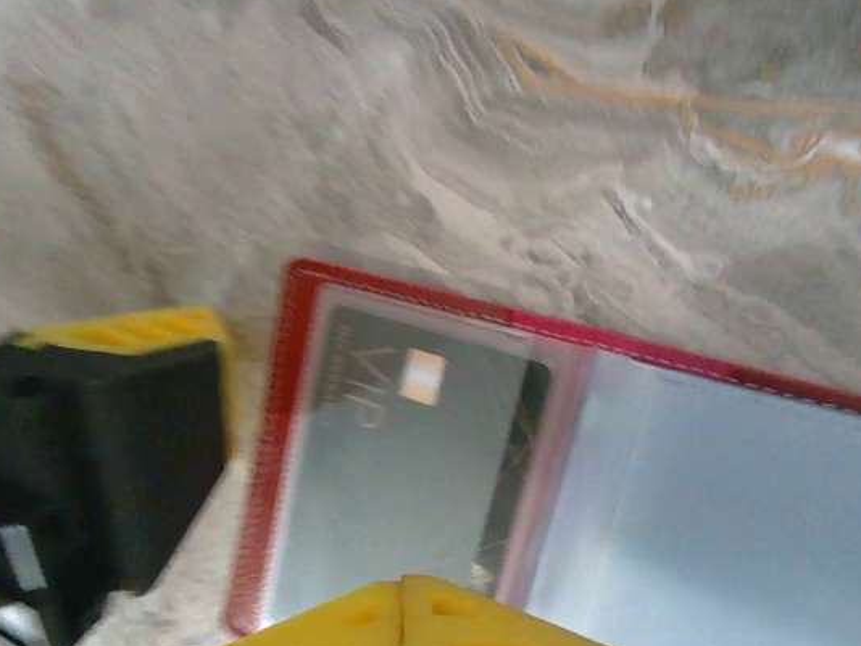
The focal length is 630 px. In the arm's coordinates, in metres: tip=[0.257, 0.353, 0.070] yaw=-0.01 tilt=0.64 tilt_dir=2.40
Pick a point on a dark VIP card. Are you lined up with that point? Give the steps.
Dark VIP card: pixel (420, 418)
Where the gripper would land if lowered straight down: (516, 524)
Gap right in the image ≈ -0.022 m
Gap up in the image ≈ 0.023 m
Image right, in the arm's axes = (cos(yaw), sin(yaw)) = (cos(-0.01), sin(-0.01)) = (1.000, -0.010)
Image up, in the arm's axes = (-sin(yaw), cos(yaw)) = (0.010, 1.000)
Move = gap right × image right + gap up × image up = -0.022 × (1.000, -0.010) + 0.023 × (0.010, 1.000) = (-0.022, 0.023) m
Target = tip + move = (0.257, 0.353) + (-0.022, 0.023) = (0.235, 0.376) m
Distance to move = √((-0.022)² + 0.023²) = 0.032 m
Lined up (within 0.02 m)? 0.032 ≥ 0.02, so no
